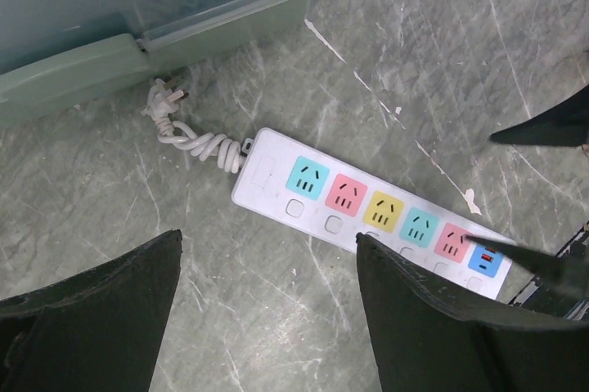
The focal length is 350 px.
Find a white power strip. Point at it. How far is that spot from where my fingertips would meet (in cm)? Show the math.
Where the fingertips would meet: at (267, 239), depth ≈ 14.9 cm
White power strip: at (298, 187), depth ≈ 34.2 cm
Forward = object depth − fingertip depth = 34.2 − 14.9 = 19.3 cm
Right of the fingertips ≈ 2.2 cm
Down from the fingertips ≈ -2.8 cm
Distance = √(forward² + right² + down²) = √(19.3² + 2.2² + (-2.8)²) = 19.6 cm
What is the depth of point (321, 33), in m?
0.364
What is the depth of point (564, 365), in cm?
4.5
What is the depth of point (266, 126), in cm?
36.5
